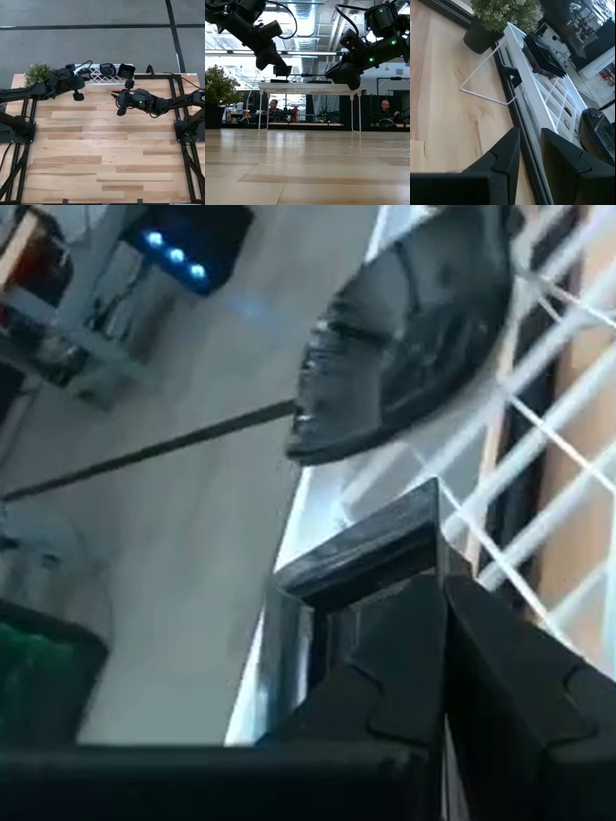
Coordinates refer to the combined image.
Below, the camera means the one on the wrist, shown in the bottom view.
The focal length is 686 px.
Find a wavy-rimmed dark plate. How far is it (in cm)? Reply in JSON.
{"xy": [410, 328], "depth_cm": 22.3}
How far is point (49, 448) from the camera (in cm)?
384.6
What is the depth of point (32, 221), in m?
2.823
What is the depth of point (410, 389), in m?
0.211
